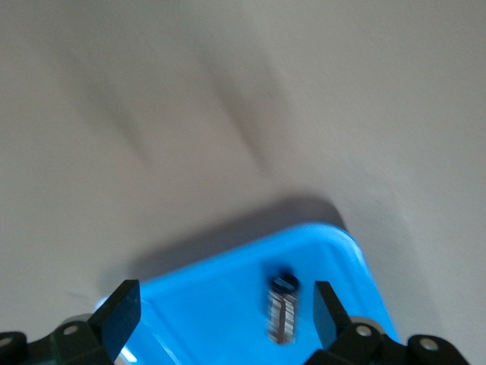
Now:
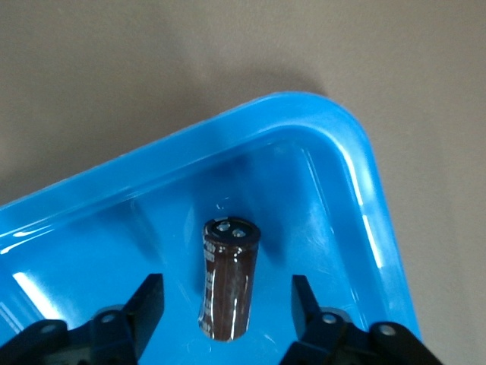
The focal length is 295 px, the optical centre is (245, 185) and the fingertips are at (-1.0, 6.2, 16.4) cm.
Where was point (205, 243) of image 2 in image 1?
[269, 291]
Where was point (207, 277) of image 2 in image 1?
[270, 309]
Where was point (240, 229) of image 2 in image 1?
[290, 283]
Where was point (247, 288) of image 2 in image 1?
[293, 314]
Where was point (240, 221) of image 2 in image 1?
[289, 276]
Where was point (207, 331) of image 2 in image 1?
[271, 339]
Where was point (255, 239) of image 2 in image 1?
[298, 290]
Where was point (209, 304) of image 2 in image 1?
[272, 324]
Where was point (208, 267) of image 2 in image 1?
[270, 304]
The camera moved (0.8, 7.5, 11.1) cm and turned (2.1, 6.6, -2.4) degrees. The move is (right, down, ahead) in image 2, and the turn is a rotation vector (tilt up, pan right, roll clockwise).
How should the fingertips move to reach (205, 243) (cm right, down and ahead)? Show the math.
Same point in image 1: (269, 291)
Lens distortion: small
With the camera's turn undone = (269, 291) rotated by (-2.1, -6.6, 2.4) degrees = (230, 303)
Shift in y = 303 - 243 = 60 px
Pixels from centre = 303 - 185 = 118 px
Depth = (focal length * move down - pixels from centre * move ahead) / shift = (295 * 7.5 - 118 * 11.1) / 60 = (2212.5 - 1309.8) / 60 = 902.7 / 60 = 15.0 cm
Right of the camera = (x - centre x) * depth / focal length = (205 - 245) * 15.0 / 295 = -2.0 cm
Down from the camera = (y - centre y) * depth / focal length = (243 - 185) * 15.0 / 295 = 2.9 cm
Offset = (right, down, depth) - fingertips = (-2.0, 2.9, 15.0) - (-1.0, 6.2, 16.4) = (-1.0, -3.3, -1.4) cm
Between the fingers? no
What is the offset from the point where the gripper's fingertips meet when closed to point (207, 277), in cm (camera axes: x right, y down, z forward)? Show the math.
Same point in image 1: (270, 309)
Lens distortion: small
With the camera's turn undone = (270, 309) rotated by (-2.1, -6.6, 2.4) degrees = (231, 322)
Shift in y = 322 - 277 = 45 px
Pixels from centre = 322 - 185 = 137 px
Depth = (focal length * move down - pixels from centre * move ahead) / shift = (295 * 7.5 - 137 * 11.1) / 45 = (2212.5 - 1520.7) / 45 = 691.8 / 45 = 15.4 cm
Right of the camera = (x - centre x) * depth / focal length = (207 - 245) * 15.4 / 295 = -2.0 cm
Down from the camera = (y - centre y) * depth / focal length = (277 - 185) * 15.4 / 295 = 4.8 cm
Offset = (right, down, depth) - fingertips = (-2.0, 4.8, 15.4) - (-1.0, 6.2, 16.4) = (-1.0, -1.4, -1.0) cm
Between the fingers? maybe
